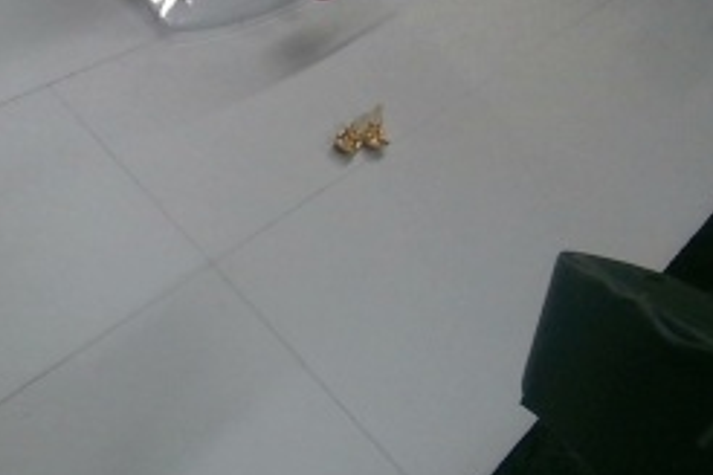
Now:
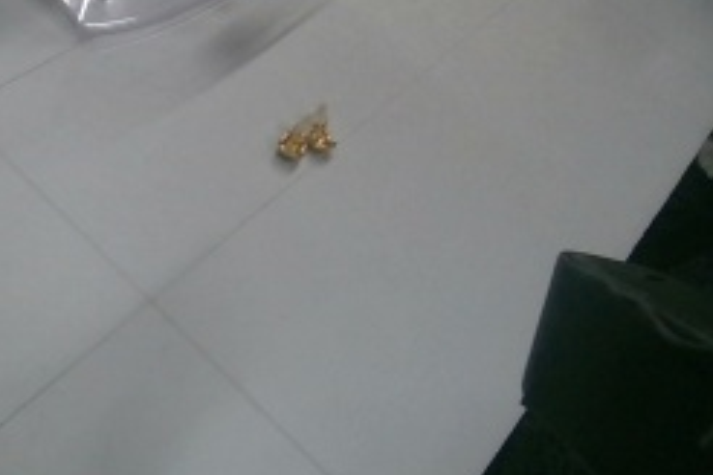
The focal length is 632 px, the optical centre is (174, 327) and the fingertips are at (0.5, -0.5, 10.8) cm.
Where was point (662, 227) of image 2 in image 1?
[702, 255]
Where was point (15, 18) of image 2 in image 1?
[103, 12]
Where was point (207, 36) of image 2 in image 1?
[274, 40]
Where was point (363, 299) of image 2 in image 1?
[407, 283]
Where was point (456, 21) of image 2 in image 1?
[508, 45]
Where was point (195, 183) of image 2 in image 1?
[257, 166]
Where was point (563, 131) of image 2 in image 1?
[605, 152]
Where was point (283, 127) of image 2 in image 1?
[340, 124]
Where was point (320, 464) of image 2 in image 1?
[367, 431]
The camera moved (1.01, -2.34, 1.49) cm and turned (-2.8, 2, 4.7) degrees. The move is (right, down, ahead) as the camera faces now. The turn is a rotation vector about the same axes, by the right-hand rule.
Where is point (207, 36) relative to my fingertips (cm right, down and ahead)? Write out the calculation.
Same point in image 1: (274, 40)
Lens distortion: small
With the camera's turn undone = (274, 40) rotated by (2.8, -2, -4.7) degrees = (228, -3)
Shift in y = -3 - 36 = -39 px
Pixels from centre = -3 - 327 = -330 px
Depth = (focal length * move down - pixels from centre * move ahead) / shift = (632 * (-2.34) - (-330) * 1.49) / (-39) = (-1478.88 - (-491.7)) / (-39) = -987.18 / (-39) = 25.3 cm
Right of the camera ~ 1.3 cm
Down from the camera ~ -11.8 cm
Offset = (right, down, depth) - fingertips = (1.3, -11.8, 25.3) - (0.5, -0.5, 10.8) = (0.8, -11.3, 14.5) cm
Would closing now pinch that exact spot? no
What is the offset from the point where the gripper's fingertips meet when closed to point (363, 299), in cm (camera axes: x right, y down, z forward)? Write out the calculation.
Same point in image 1: (407, 283)
Lens distortion: small
With the camera's turn undone = (407, 283) rotated by (2.8, -2, -4.7) degrees = (378, 235)
Shift in y = 235 - 299 = -64 px
Pixels from centre = 235 - 327 = -92 px
Depth = (focal length * move down - pixels from centre * move ahead) / shift = (632 * (-2.34) - (-92) * 1.49) / (-64) = (-1478.88 - (-137.08)) / (-64) = -1341.8 / (-64) = 21.0 cm
Right of the camera = (x - centre x) * depth / focal length = (363 - 174) * 21.0 / 632 = 6.3 cm
Down from the camera = (y - centre y) * depth / focal length = (299 - 327) * 21.0 / 632 = -0.9 cm
Offset = (right, down, depth) - fingertips = (6.3, -0.9, 21.0) - (0.5, -0.5, 10.8) = (5.8, -0.4, 10.2) cm
Would closing now pinch that exact spot? no
